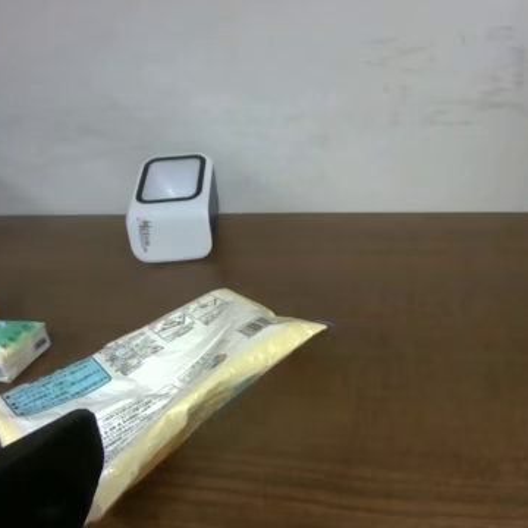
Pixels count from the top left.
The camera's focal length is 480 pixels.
Prompt: Say the depth of the packet at [154, 382]. In m, please. Round it.
Response: 0.33

Prompt: Left/right offset of the barcode at [258, 323] with respect to the end effector in m? Round it. Count right as positive.
Response: -0.06

Prompt: How far is it, along the gripper's heading, from the fingertips to the barcode at [258, 323] in m? Round it.
Response: 0.24

Prompt: Which way is the packet at [154, 382], left or right of the gripper jaws?
Response: left

